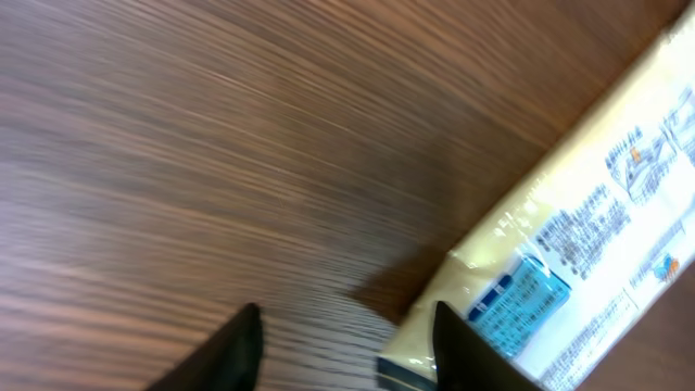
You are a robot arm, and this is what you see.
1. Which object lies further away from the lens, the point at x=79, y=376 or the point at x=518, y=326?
The point at x=518, y=326 is deeper.
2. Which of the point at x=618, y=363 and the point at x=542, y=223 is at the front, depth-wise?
Looks like the point at x=542, y=223.
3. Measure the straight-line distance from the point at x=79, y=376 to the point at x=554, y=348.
Estimated: 21.8 cm.
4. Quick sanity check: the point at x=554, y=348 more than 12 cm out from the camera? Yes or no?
Yes
